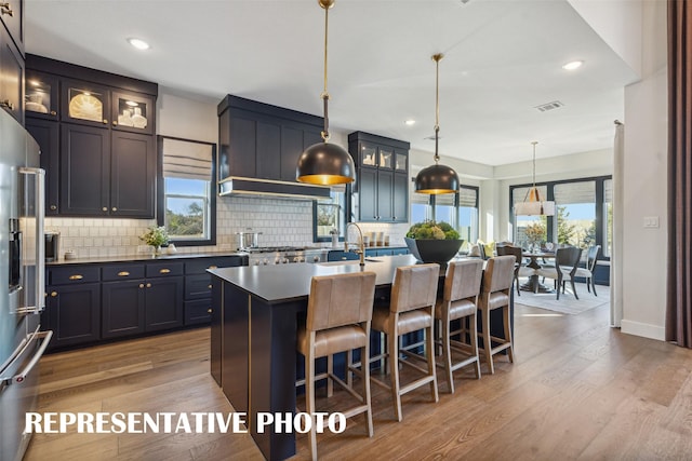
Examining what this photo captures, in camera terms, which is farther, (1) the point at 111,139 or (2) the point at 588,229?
(2) the point at 588,229

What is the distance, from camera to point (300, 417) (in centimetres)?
206

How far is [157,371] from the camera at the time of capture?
112 inches

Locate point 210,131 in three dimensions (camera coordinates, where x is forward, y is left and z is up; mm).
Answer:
(4625, 1875, 1374)

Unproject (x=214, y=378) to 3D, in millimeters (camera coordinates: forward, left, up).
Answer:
(2697, 1058, -1193)

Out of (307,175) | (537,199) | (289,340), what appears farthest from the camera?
(537,199)

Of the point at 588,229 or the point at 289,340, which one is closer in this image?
the point at 289,340

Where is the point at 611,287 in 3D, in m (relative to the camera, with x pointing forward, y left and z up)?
(4.25, -3.37, -0.73)

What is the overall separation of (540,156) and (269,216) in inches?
247

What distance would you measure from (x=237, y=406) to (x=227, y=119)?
3479mm

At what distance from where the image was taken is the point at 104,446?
1.90 metres

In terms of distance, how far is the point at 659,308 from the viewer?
12.3 ft

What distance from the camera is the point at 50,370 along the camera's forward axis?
112 inches

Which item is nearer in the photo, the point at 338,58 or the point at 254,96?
the point at 338,58

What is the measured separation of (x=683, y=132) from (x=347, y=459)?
4.48m

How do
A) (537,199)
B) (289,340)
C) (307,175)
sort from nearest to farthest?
1. (289,340)
2. (307,175)
3. (537,199)

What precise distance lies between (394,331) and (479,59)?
2.78 m

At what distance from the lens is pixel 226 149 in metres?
4.41

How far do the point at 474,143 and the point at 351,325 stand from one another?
5.59 metres

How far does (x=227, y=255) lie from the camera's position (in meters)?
4.18

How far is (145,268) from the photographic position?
362 cm

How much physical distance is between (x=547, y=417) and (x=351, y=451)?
1321 millimetres

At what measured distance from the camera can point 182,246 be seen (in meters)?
4.38
